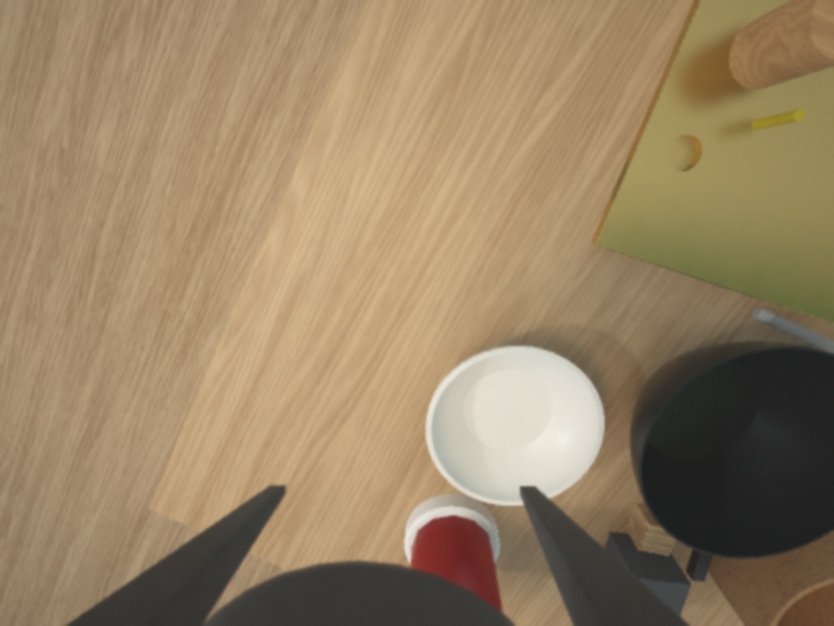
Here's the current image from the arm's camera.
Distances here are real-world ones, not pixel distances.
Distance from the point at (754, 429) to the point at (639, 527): 133 mm
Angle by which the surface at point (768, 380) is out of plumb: 32 degrees
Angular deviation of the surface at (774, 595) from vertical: 0 degrees
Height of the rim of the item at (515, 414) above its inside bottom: 33 mm
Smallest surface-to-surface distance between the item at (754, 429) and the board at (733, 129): 40 mm
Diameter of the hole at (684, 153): 26 mm
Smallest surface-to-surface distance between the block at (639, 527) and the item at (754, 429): 36 mm
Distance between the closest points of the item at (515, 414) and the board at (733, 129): 90 mm
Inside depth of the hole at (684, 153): 8 mm
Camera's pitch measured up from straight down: 16 degrees
